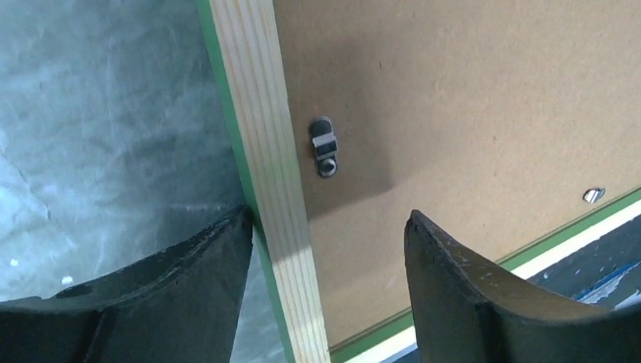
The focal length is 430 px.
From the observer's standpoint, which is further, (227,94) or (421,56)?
(421,56)

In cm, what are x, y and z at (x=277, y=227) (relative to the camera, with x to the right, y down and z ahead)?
(-1.4, 1.5, 14.3)

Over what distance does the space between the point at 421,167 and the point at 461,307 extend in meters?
0.103

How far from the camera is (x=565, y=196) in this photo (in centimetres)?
23.7

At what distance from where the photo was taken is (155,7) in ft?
0.363

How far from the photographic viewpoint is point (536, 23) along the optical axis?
0.162 metres

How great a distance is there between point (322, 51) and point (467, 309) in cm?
8.7

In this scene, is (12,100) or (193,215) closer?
(12,100)

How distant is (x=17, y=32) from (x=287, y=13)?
0.065 meters

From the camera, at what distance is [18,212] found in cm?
12.2

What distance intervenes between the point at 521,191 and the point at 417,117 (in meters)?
0.093

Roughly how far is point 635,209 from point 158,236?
11.64 inches

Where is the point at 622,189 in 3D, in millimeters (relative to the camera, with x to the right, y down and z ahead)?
(200, 5, 267)

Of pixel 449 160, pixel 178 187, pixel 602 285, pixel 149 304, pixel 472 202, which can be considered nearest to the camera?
pixel 149 304

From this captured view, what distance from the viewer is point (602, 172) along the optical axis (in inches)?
9.60

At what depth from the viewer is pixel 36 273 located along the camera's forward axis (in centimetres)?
13.3

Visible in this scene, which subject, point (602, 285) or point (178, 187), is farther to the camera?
point (602, 285)

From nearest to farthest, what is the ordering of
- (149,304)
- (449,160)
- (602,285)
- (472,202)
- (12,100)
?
(149,304)
(12,100)
(449,160)
(472,202)
(602,285)

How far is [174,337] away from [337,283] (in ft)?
0.354

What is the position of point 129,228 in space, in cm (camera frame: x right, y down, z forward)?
(-6.0, 1.5, 13.8)

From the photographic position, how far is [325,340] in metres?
0.188

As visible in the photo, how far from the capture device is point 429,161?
173mm

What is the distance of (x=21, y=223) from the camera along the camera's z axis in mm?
123
